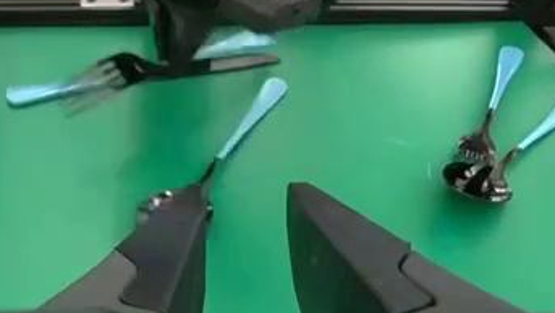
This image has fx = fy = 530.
(1) How far is the spot at pixel (x=122, y=151) from me, looking through this camera? No need to be exact. Reply in plain English.
Solution: Around 36 cm.
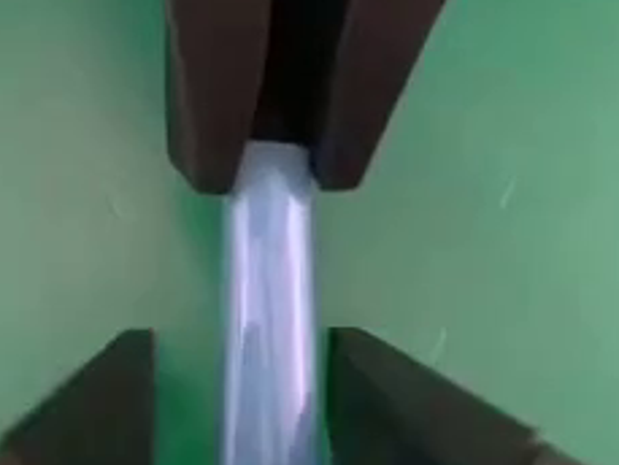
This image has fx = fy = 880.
(2) How far is the spot at pixel (x=468, y=282) from me, looking through this camera? No need to be exact. Reply in plain English.
Solution: Around 12 cm.
